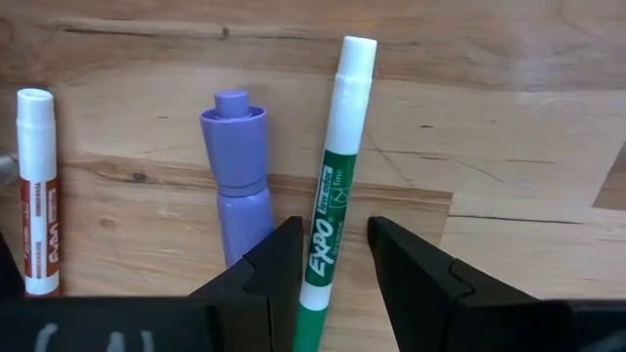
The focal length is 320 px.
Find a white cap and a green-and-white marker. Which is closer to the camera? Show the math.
White cap: pixel (35, 101), depth: about 9.9 cm
Green-and-white marker: pixel (353, 77), depth: about 7.8 cm
Comparison: 7.8 < 9.9
Answer: green-and-white marker
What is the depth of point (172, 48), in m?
0.090
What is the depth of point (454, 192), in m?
0.097
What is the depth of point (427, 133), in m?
0.090
